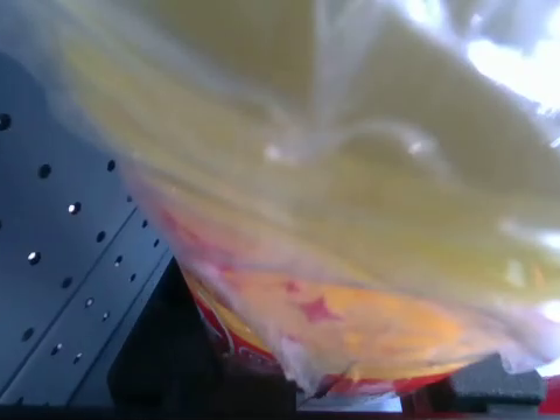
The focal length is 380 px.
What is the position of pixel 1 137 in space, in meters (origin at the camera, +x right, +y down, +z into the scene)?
(-0.082, -0.021, 0.108)

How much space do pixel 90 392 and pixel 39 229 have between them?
0.113 meters

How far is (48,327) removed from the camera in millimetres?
154

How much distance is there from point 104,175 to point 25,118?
4.3cm

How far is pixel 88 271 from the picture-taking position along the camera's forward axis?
16.6 cm

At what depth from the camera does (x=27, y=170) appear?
12.0cm

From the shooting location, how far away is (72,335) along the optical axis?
171 millimetres

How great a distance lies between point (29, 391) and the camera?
0.157 meters

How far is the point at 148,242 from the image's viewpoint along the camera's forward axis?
20.5 cm

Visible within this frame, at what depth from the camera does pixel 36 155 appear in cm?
12.2

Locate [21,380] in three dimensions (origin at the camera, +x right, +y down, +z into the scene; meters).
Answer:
(-0.106, 0.070, 0.150)

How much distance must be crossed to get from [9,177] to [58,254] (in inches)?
1.63

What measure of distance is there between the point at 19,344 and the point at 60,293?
0.023 metres

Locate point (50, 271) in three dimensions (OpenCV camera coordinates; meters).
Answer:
(-0.089, 0.024, 0.145)

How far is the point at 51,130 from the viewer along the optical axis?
124mm

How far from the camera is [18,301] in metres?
0.135
